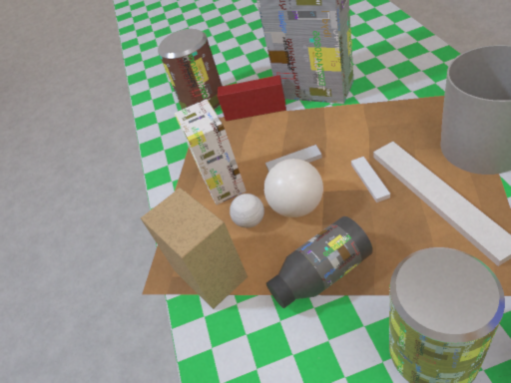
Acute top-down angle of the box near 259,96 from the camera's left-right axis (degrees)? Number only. 1
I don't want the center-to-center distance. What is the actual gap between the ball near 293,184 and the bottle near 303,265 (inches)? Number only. 1.3
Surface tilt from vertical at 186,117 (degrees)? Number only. 90
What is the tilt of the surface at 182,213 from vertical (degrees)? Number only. 90
